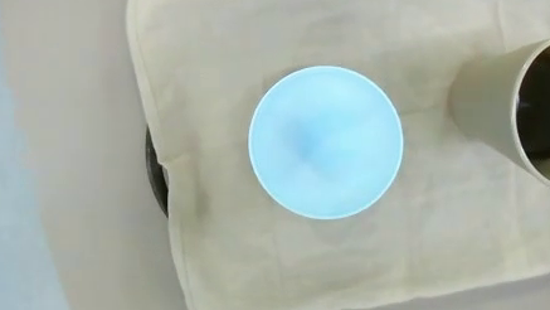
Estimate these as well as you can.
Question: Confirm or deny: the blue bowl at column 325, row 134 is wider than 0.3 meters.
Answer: No.

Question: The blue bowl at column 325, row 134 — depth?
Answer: 0.363 meters.

